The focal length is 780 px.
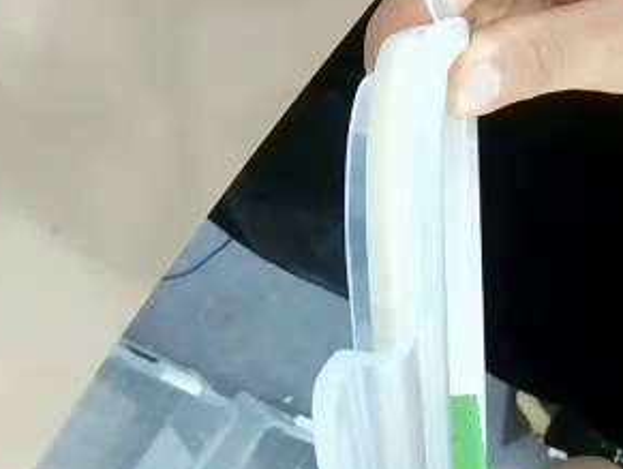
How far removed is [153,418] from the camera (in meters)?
1.657

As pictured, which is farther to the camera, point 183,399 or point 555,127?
point 183,399

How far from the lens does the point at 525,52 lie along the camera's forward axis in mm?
193

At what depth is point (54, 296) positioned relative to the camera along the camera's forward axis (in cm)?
55.1

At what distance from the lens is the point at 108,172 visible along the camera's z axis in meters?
0.538

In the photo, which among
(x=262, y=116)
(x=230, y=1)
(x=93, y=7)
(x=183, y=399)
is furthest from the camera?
(x=183, y=399)

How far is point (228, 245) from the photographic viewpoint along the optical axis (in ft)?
5.493

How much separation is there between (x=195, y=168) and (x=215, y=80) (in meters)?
0.066

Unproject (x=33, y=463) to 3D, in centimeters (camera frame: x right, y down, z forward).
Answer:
(-22.9, 18.1, 58.8)

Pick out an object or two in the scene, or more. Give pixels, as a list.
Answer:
- translucent lid [409,388]

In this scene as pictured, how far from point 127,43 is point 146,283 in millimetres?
181

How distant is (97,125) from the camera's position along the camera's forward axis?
1.712 ft

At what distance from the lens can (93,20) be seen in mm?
492

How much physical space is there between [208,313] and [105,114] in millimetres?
1214

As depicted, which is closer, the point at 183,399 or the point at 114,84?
the point at 114,84

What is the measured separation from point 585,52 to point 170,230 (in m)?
0.422

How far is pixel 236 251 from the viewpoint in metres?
1.688

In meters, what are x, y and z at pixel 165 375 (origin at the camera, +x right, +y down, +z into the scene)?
(-0.308, 0.291, 1.600)
